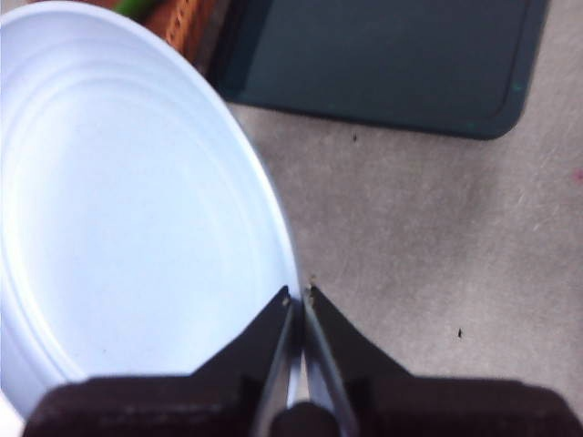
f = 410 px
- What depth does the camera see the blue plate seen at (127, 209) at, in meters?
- It's roughly 0.176 m from the lens.
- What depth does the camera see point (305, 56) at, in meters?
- It's roughly 0.362 m from the lens.
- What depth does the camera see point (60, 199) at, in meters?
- It's roughly 0.187 m from the lens.
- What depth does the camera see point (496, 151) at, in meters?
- It's roughly 0.299 m from the lens.
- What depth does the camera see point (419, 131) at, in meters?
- It's roughly 0.319 m from the lens.
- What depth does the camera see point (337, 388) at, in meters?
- It's roughly 0.080 m from the lens.
